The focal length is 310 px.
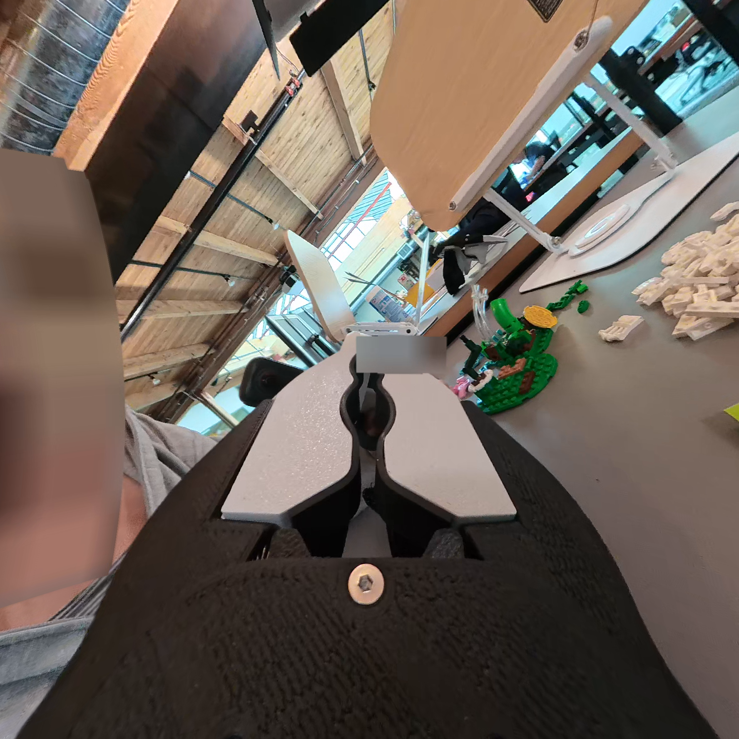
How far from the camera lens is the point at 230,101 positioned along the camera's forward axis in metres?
1.876

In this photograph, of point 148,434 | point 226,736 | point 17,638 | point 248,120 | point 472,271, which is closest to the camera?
point 226,736

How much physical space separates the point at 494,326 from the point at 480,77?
0.297 metres

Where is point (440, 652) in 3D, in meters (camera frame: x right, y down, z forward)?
(0.010, 0.039, 0.043)

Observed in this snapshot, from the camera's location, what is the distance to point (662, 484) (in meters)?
0.123

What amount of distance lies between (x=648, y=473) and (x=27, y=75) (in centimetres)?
239.9

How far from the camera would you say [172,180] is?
2.066 meters

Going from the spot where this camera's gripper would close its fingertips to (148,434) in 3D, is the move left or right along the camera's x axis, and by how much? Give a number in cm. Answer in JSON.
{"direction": "left", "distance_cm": 26.5}

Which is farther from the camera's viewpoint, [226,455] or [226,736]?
[226,455]

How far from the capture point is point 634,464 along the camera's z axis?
13.8 cm

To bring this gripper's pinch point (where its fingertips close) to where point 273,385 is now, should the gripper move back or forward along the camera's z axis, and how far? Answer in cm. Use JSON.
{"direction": "forward", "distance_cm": 13.4}

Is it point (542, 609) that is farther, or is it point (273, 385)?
point (273, 385)

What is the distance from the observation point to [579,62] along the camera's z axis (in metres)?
0.279

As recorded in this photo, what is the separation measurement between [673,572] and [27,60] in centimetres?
239.2

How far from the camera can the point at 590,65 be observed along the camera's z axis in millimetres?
286

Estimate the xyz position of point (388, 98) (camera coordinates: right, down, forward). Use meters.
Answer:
(0.029, -0.401, 0.460)

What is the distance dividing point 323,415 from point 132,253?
9.445ft

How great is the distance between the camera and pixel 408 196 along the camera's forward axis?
20.06 inches

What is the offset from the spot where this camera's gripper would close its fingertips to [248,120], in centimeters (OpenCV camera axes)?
(-117.3, -241.1, 287.0)

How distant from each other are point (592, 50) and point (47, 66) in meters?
2.196

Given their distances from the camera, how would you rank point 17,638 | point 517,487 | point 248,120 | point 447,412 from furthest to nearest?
point 248,120, point 17,638, point 447,412, point 517,487

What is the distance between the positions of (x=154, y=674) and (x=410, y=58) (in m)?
0.586

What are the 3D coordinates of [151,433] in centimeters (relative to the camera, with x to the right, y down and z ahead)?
(-26.5, 7.8, 37.7)

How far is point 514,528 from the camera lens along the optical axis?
62mm

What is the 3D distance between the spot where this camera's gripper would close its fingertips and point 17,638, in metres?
0.257

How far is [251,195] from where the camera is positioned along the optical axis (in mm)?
4306

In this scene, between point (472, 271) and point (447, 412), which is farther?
point (472, 271)
